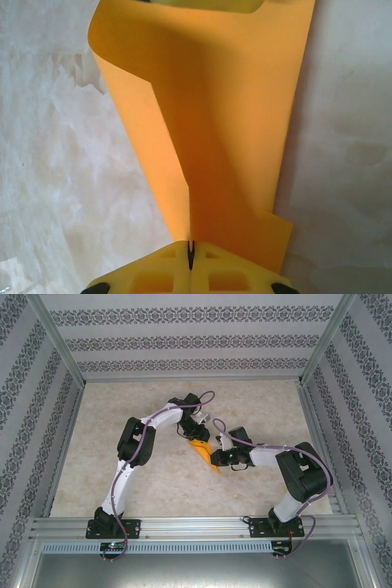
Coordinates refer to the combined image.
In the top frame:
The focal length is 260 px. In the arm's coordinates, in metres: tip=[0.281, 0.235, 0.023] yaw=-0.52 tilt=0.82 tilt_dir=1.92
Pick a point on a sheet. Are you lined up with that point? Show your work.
Sheet: at (229, 130)
Where the gripper would land if it went straight down: (212, 247)
Gap right in the image: about 0.016 m
Gap up in the image: about 0.045 m
Image right, in the arm's axes = (cos(yaw), sin(yaw)) = (cos(-0.52), sin(-0.52)) = (0.868, -0.497)
Image up, in the arm's axes = (-sin(yaw), cos(yaw)) = (0.497, 0.868)
Move = gap right * image right + gap up * image up = 0.016 * (0.868, -0.497) + 0.045 * (0.497, 0.868) = (0.036, 0.031) m
Goal = tip + move = (0.281, 0.235) + (0.036, 0.031) = (0.317, 0.266) m
Distance to move = sqrt(0.036^2 + 0.031^2) = 0.048 m
Lined up (within 0.02 m)? 0.048 >= 0.02, so no
